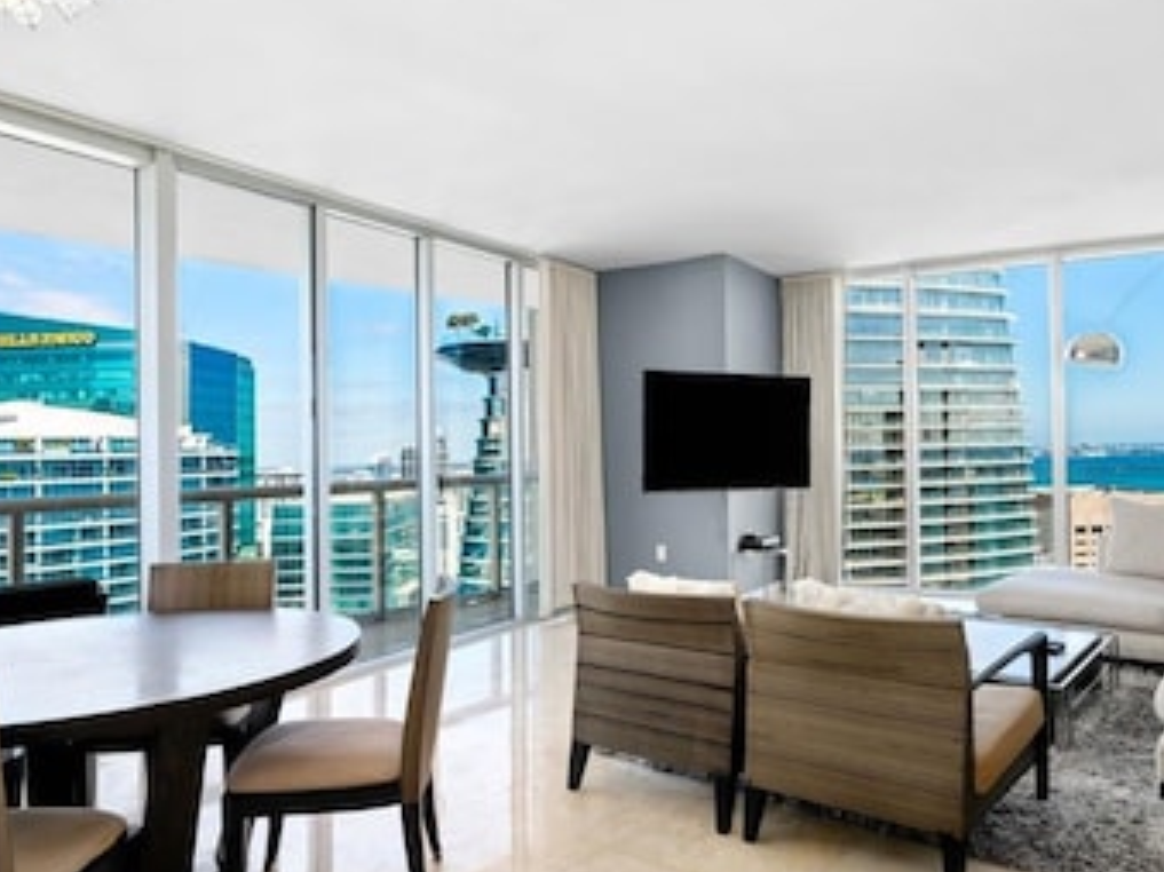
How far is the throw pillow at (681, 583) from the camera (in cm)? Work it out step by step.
Edge pixels: (626, 579), (737, 594)
True span ≈ 36.5 cm
Span in pixels = √((737 − 626)² + (594 − 579)²) = 112 px
Focal length ≈ 880 px
Distance = focal length × true span / span in pixels = 880 × 36.5 / 112 = 286.8 cm
